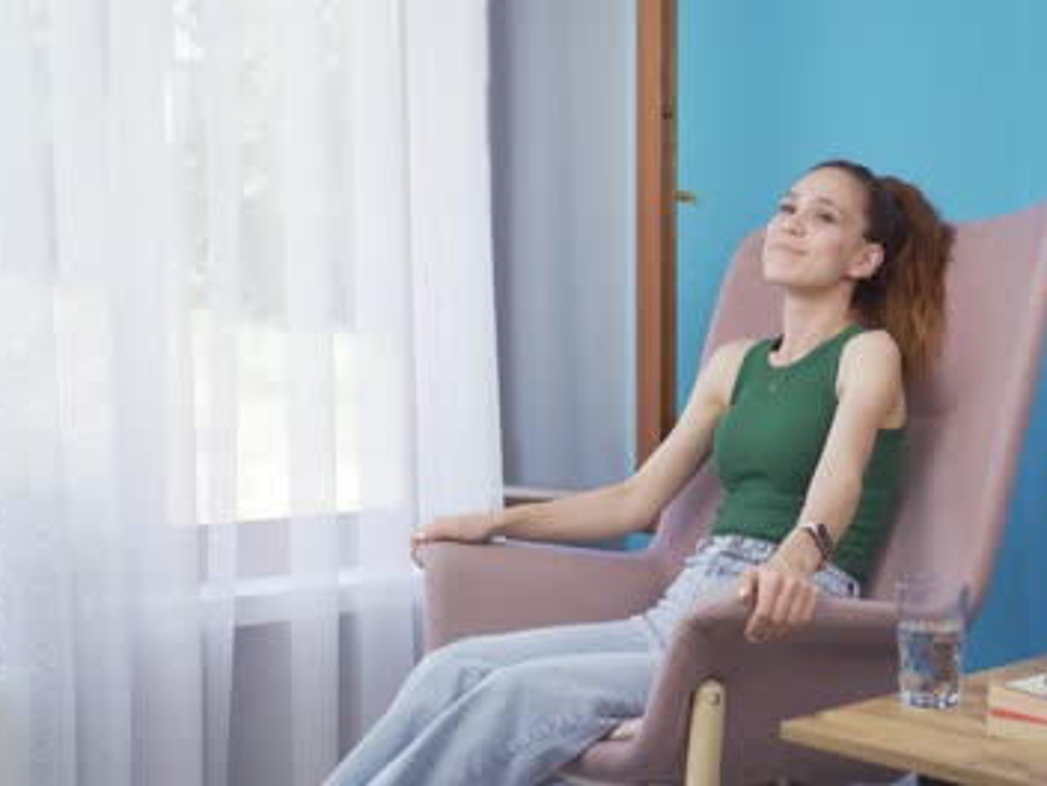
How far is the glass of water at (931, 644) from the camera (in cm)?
179.3
